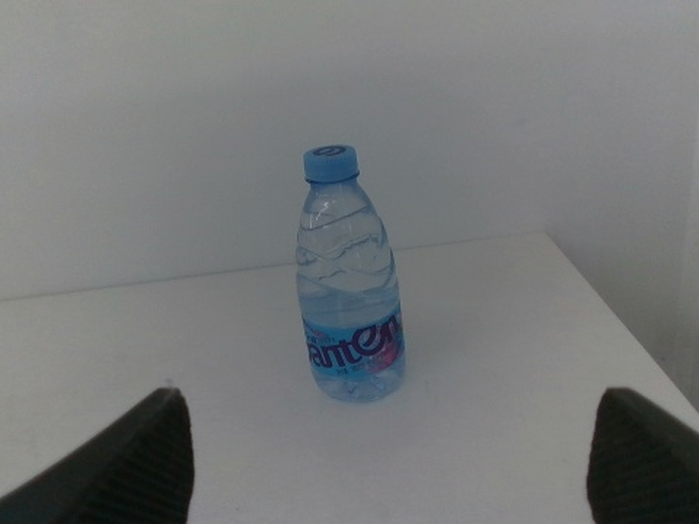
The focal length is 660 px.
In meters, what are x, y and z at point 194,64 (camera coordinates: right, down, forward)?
(-0.135, -0.172, 0.576)

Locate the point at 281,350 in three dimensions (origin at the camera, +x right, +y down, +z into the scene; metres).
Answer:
(-0.052, 0.068, 0.509)

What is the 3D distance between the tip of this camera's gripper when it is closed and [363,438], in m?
0.297

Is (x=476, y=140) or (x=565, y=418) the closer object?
(x=565, y=418)

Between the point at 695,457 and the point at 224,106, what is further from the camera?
the point at 224,106

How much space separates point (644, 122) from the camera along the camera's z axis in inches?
24.18

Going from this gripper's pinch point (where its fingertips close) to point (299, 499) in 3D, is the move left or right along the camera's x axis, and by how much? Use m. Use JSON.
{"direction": "left", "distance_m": 0.036}

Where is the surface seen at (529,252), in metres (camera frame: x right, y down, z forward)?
(0.170, -0.009, 0.623)

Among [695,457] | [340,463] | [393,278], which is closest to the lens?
[695,457]

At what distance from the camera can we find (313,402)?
0.444 m

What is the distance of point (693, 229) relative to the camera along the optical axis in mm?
646

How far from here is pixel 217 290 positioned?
0.625 meters

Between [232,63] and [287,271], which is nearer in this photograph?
[232,63]

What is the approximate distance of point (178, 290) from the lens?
63.5cm

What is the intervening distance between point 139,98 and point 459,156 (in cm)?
29.6

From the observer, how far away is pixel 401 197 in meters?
0.638

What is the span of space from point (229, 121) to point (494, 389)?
33.6cm

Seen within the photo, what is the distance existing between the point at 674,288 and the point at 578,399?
34.5 cm

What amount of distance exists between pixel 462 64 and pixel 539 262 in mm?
191

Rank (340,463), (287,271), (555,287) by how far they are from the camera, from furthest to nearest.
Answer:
1. (287,271)
2. (555,287)
3. (340,463)

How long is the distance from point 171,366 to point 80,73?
271 millimetres

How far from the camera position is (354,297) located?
40.0 cm

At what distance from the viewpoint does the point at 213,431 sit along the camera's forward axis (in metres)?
0.427

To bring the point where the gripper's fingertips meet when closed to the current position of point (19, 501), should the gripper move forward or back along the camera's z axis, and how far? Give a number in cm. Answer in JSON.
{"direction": "back", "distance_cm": 3.9}

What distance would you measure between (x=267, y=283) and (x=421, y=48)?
0.255 meters

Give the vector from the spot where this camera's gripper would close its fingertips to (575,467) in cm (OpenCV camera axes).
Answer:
(11.8, 8.3, 24.8)

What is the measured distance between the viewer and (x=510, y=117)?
60.7 cm
